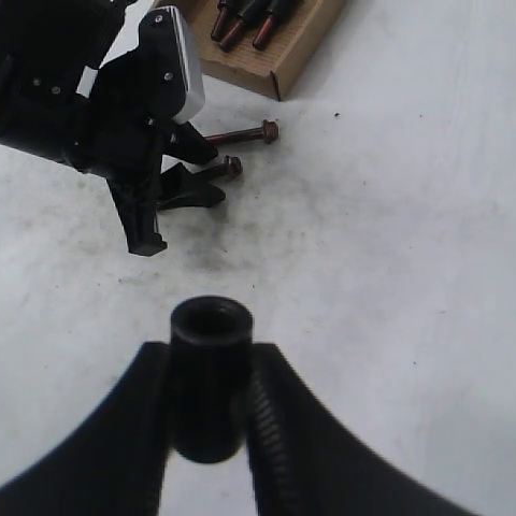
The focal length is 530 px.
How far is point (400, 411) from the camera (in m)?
0.35
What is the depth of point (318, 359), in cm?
37.4
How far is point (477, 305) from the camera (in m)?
0.35
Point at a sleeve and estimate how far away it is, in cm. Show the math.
Location: (209, 399)
Edge pixels: (206, 464), (213, 296)
Span in the image = √((213 − 206)² + (464 − 296)²) = 168 px
Actual span ≈ 3.6 cm
Distance = focal length × actual span / span in the image = 530 × 3.6 / 168 = 11.4 cm
